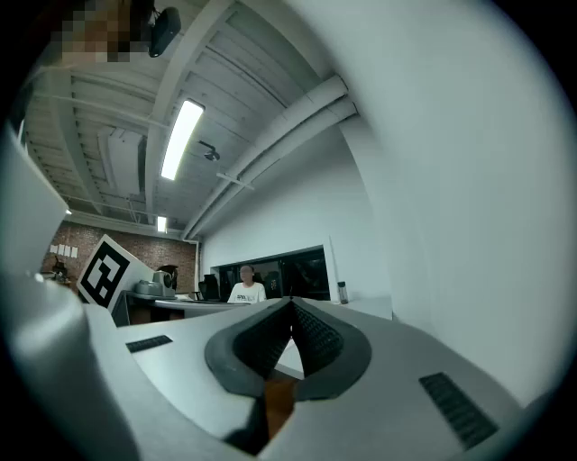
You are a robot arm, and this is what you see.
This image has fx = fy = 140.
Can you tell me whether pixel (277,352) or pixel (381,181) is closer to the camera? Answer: pixel (277,352)
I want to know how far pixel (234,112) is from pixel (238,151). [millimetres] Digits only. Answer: 666
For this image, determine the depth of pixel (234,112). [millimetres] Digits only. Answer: 1377
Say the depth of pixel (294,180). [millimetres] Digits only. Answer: 1930
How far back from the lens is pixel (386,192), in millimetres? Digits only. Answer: 824
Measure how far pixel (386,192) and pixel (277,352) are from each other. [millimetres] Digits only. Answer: 1073
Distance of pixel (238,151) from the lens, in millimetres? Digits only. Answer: 1986
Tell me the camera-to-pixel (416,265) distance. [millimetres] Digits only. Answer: 609
